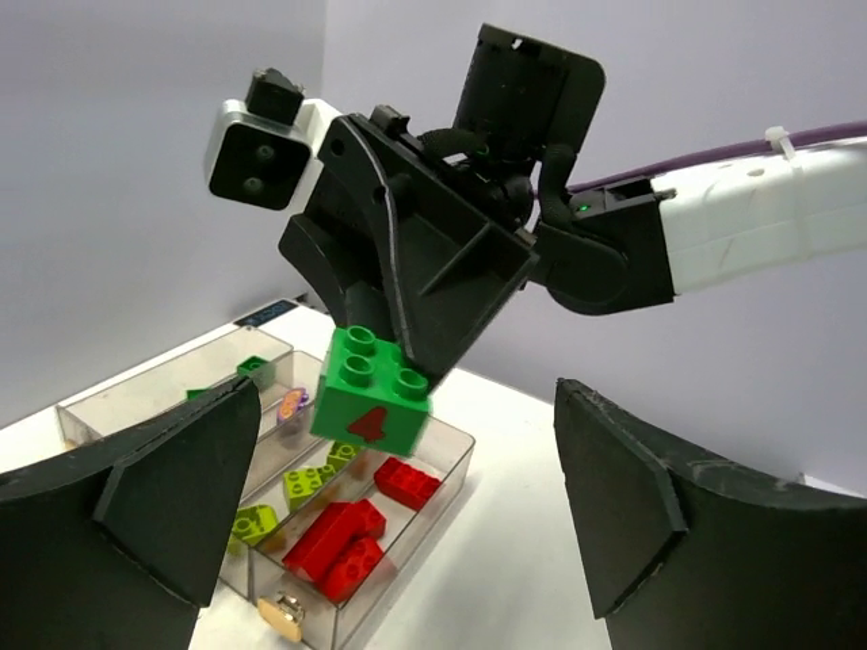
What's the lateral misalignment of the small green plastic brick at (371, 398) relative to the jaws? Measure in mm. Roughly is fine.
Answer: Left 9 mm
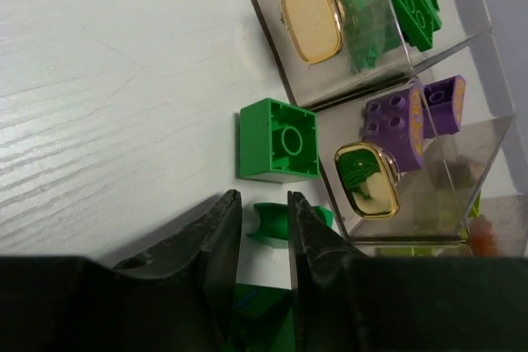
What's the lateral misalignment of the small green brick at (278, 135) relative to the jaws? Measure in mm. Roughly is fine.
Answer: Right 6 mm
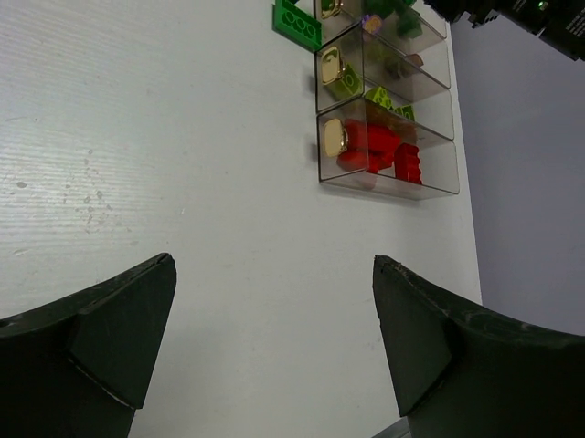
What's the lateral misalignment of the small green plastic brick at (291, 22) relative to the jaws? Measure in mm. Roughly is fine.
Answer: Right 9 mm
